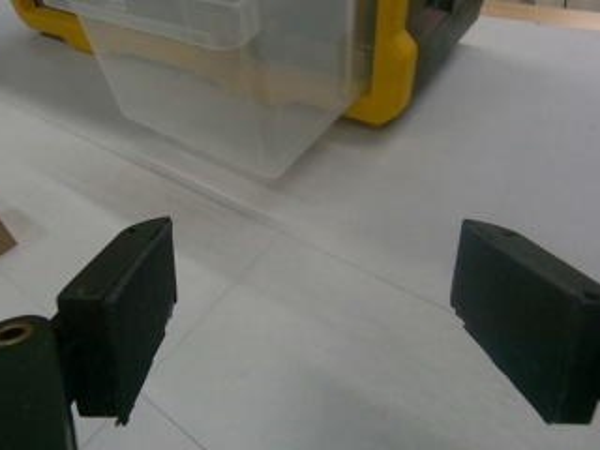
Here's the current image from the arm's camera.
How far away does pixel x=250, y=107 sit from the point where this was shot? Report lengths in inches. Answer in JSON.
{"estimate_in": 6.4}
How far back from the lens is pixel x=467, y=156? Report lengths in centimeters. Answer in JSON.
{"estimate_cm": 23.1}
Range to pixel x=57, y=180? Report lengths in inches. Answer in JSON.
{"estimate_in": 9.2}
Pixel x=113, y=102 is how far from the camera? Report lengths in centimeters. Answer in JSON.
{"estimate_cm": 29.4}
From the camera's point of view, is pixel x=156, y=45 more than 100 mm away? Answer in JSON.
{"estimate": true}
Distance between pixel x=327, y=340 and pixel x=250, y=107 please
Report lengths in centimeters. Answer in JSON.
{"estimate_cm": 9.7}
